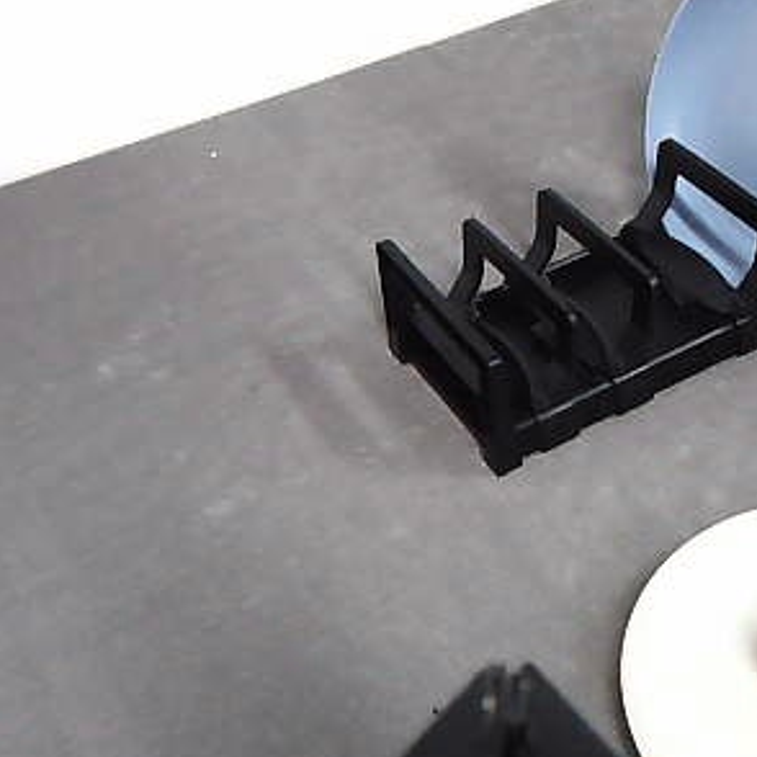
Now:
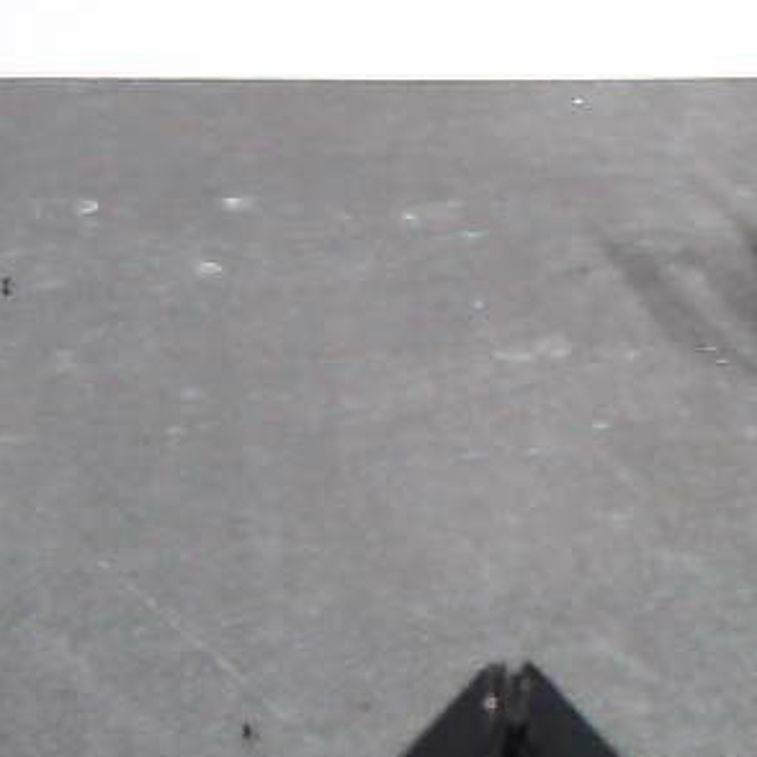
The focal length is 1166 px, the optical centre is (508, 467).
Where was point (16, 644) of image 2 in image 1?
out of view
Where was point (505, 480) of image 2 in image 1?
[235, 639]
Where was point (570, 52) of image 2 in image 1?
[194, 96]
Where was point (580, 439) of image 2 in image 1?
[279, 579]
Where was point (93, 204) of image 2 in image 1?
out of view
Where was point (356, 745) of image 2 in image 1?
out of view
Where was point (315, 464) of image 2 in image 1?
[101, 671]
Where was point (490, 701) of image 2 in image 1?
on the gripper
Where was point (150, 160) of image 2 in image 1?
out of view
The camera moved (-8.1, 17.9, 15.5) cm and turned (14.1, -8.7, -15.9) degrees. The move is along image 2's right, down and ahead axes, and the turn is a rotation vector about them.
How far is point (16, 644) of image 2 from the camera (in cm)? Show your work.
Match in image 1: out of view, so can't triangulate
Depth by eye ≈ 29.4 cm
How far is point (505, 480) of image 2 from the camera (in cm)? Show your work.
Match in image 1: (235, 639)
Lens distortion: small
Without the rotation = (235, 639) rotated by (-14.1, 8.7, 15.9) degrees = (326, 875)
Shift in y = 875 − 480 = 395 px
Pixels from centre = 875 − 467 = 408 px
Depth = (focal length × move down − pixels from centre × move ahead) ÷ shift = (1166 × 17.9 − 408 × 15.5) ÷ 395 = (20871.4 − 6324) ÷ 395 = 14547.4 ÷ 395 = 36.8 cm
